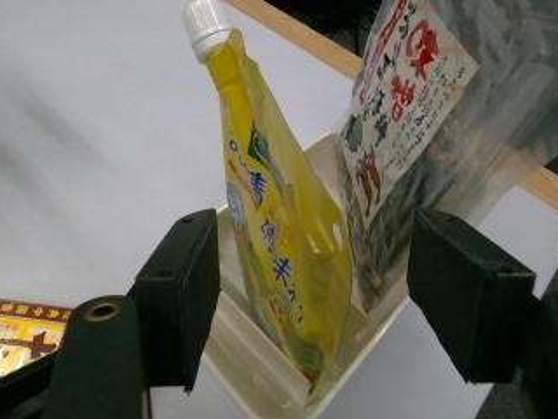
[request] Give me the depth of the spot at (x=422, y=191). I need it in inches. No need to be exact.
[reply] 7 inches.
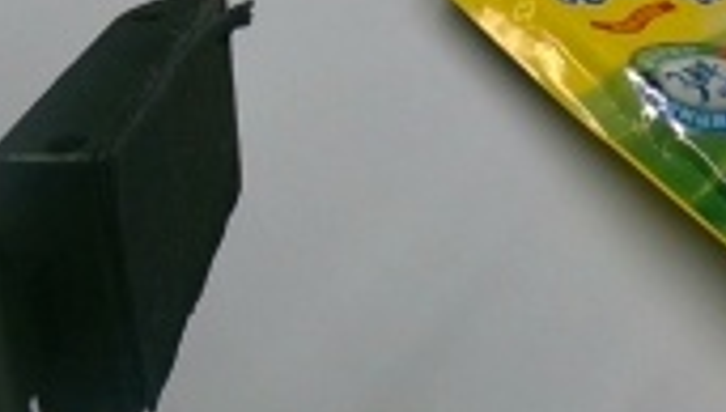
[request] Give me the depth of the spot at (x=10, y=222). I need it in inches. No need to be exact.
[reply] 3 inches.
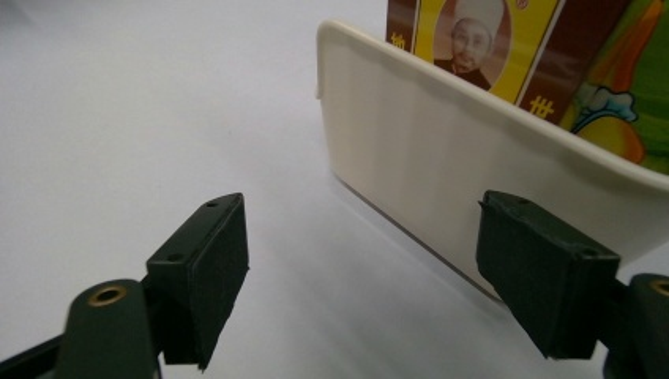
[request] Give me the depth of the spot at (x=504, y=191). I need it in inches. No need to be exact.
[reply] 4 inches.
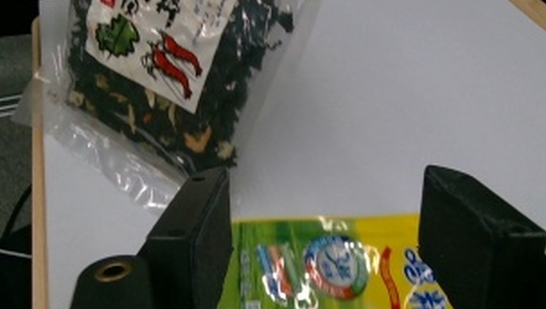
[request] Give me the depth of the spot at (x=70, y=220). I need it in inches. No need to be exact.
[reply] 10 inches.
